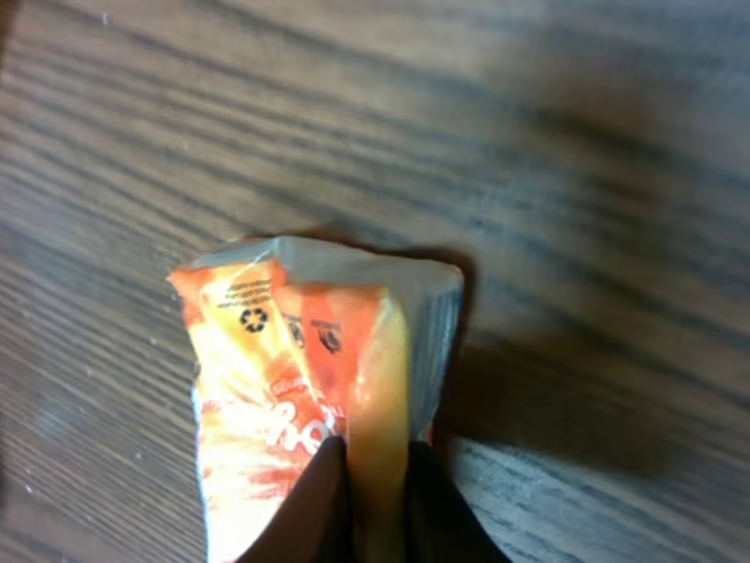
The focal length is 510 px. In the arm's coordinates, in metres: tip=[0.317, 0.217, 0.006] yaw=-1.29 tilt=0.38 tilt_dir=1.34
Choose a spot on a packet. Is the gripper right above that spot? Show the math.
Packet: pixel (322, 319)
Spot straight below the gripper: (381, 465)
Error right in the picture ≈ -0.009 m
Error up in the picture ≈ 0.030 m
Picture right, in the arm's axes = (cos(yaw), sin(yaw)) = (cos(-1.29), sin(-1.29)) = (0.277, -0.961)
Picture up, in the arm's axes = (-sin(yaw), cos(yaw)) = (0.961, 0.277)
Move = error right × picture right + error up × picture up = -0.009 × (0.277, -0.961) + 0.030 × (0.961, 0.277) = (0.026, 0.017) m
New position = tip + move = (0.317, 0.217) + (0.026, 0.017) = (0.343, 0.234) m
Distance to move = √(0.026² + 0.017²) = 0.031 m
Lined up (within 0.02 m)? 0.031 ≥ 0.02, so no
